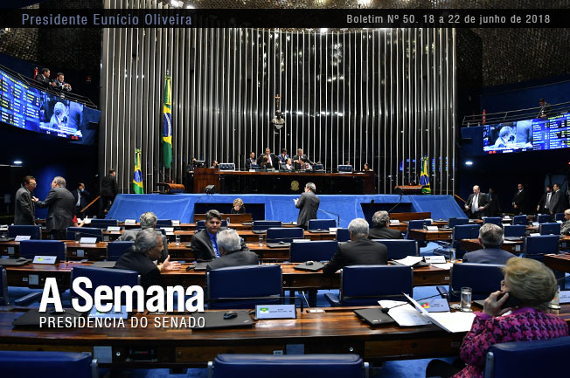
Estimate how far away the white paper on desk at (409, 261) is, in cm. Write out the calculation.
Edge pixels: (393, 261), (422, 261)
True span across the line of sight ≈ 25.8 cm
Span in pixels = 422 − 393 = 29 px
Focal length ≈ 390 px
Distance from the camera = focal length × true span / span in pixels = 390 × 25.8 / 29 = 347.0 cm
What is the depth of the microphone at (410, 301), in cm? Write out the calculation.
Edge pixels: (377, 302), (435, 295)
True span across the line of sight ≈ 31.0 cm
Span in pixels = √((435 − 377)² + (302 − 295)²) = 58 px
Distance from the camera = focal length × true span / span in pixels = 390 × 31.0 / 58 = 208.4 cm
